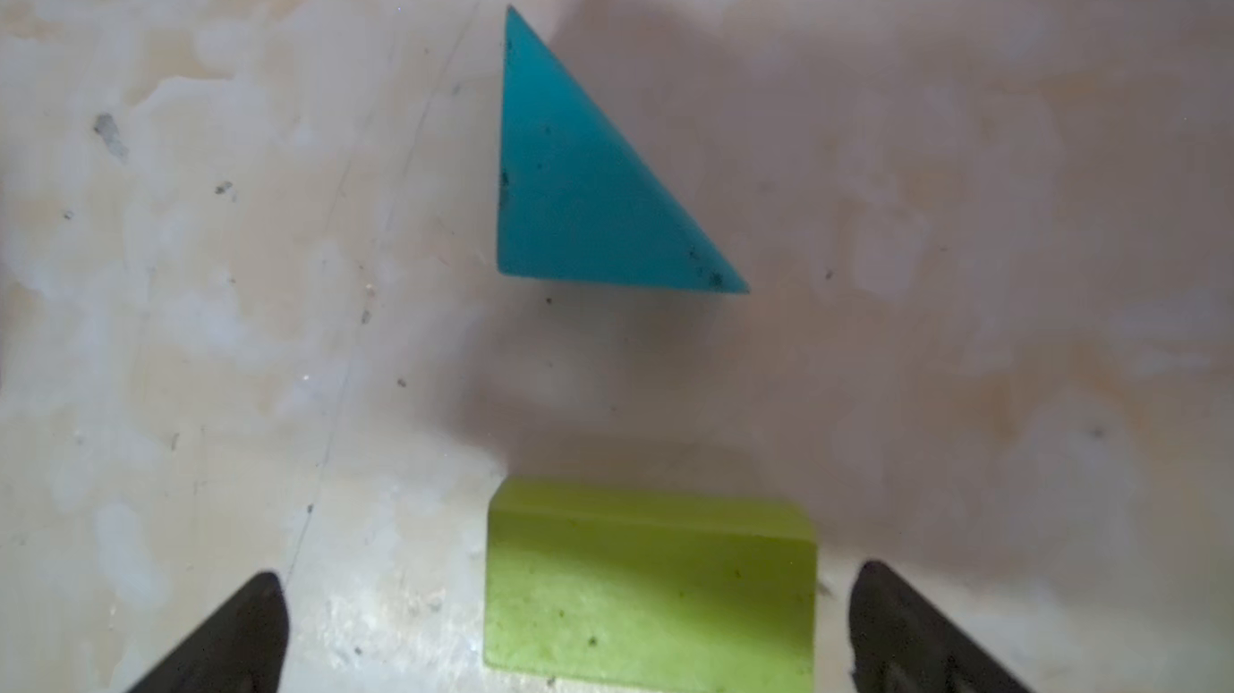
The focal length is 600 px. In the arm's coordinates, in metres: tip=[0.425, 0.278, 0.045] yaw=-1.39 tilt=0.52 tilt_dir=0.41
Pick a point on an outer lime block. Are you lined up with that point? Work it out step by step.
Outer lime block: at (655, 591)
Where the gripper would land: (569, 571)
Offset right in the picture ≈ 0.015 m
Offset up in the picture ≈ -0.003 m
Picture right, in the arm's axes = (cos(yaw), sin(yaw)) = (cos(-1.39), sin(-1.39)) = (0.180, -0.984)
Picture up, in the arm's axes = (-sin(yaw), cos(yaw)) = (0.984, 0.180)
Move = offset right * picture right + offset up * picture up = 0.015 * (0.180, -0.984) + (-0.003) * (0.984, 0.180) = (0.000, -0.015) m
Target = tip + move = (0.425, 0.278) + (0.000, -0.015) = (0.425, 0.263) m
Distance to move = sqrt(0.000^2 + (-0.015)^2) = 0.015 m
Lined up (within 0.02 m)? 0.015 < 0.02, so yes
